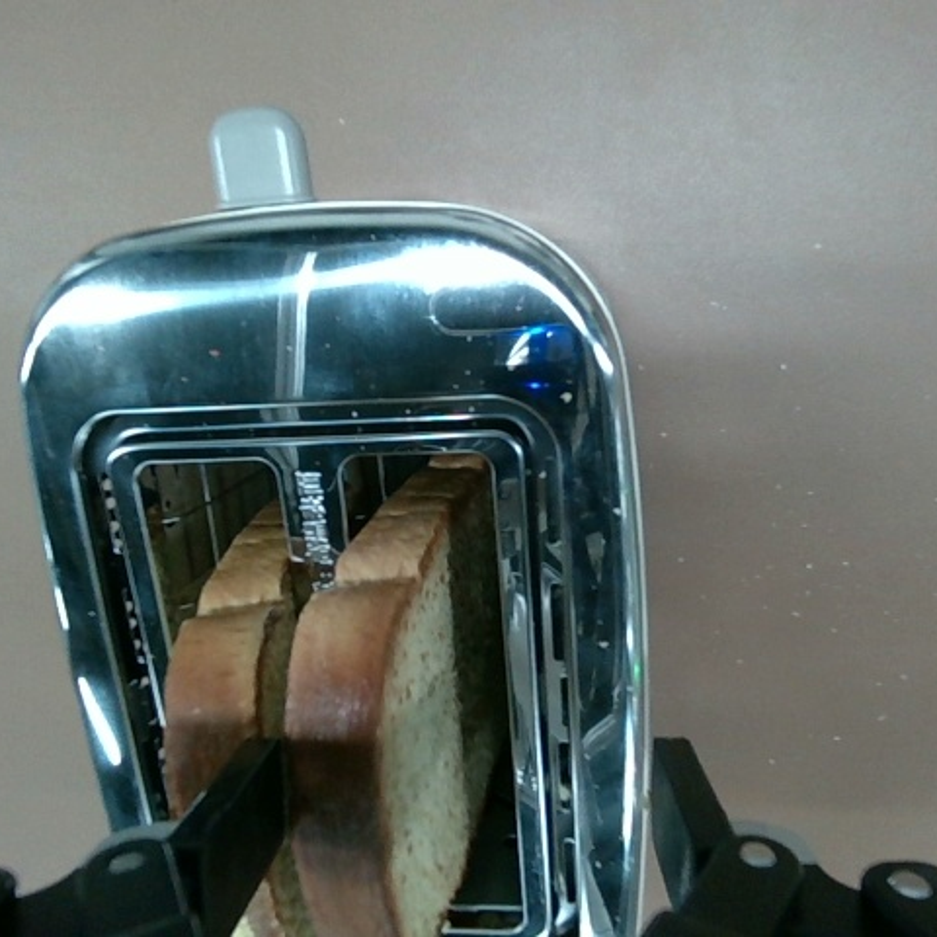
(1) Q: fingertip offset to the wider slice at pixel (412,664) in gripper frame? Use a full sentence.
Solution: The gripper-frame move from the fingertips to the wider slice at pixel (412,664) is 1.2cm left, 2.1cm up and 0.2cm forward.
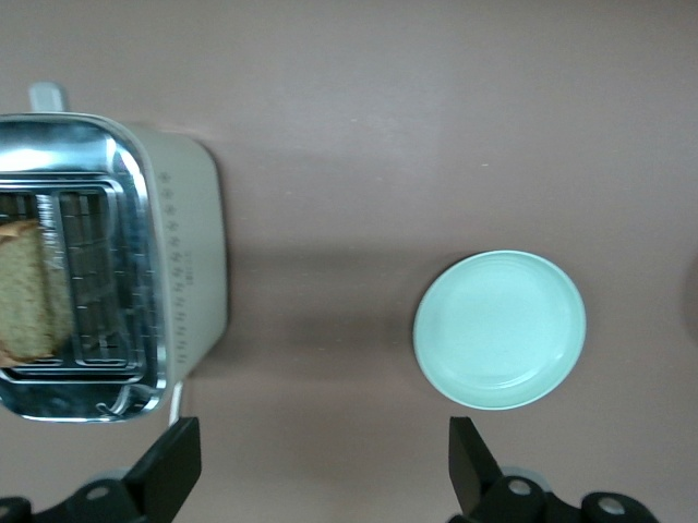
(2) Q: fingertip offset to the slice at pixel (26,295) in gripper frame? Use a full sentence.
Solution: The gripper-frame move from the fingertips to the slice at pixel (26,295) is 23.2cm left, 2.7cm up and 15.0cm forward.
